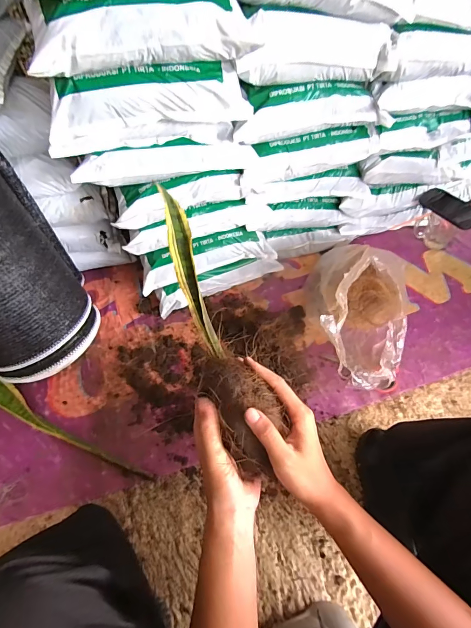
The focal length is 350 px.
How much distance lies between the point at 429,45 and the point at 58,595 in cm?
98.0

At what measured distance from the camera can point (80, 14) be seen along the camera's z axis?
484 millimetres

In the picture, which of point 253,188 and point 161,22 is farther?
point 253,188

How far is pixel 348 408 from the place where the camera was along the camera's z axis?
0.770 m

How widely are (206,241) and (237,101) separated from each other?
310mm

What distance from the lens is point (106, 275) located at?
1.010 m

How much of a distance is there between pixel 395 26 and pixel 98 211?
0.727 meters

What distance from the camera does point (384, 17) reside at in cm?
60.6

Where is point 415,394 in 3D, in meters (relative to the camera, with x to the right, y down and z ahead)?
(0.400, 0.178, 0.772)

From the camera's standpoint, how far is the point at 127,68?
56.0 centimetres

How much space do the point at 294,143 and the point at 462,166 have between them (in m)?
0.547

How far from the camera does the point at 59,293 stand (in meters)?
0.713

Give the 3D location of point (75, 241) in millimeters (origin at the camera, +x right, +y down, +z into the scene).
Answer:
(-419, -191, 913)

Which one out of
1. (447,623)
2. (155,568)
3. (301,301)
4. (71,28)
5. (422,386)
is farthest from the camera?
(301,301)

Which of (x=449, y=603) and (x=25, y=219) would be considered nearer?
(x=449, y=603)

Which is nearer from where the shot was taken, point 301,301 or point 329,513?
point 329,513

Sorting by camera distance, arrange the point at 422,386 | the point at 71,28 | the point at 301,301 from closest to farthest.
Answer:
1. the point at 71,28
2. the point at 422,386
3. the point at 301,301

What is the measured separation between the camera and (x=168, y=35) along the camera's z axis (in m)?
0.523

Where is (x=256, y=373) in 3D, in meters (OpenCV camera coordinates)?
(0.021, 0.059, 0.344)

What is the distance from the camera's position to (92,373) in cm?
83.3

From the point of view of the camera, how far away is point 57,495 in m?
0.689

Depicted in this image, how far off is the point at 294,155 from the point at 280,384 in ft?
1.945

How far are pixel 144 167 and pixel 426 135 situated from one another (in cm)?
67.0
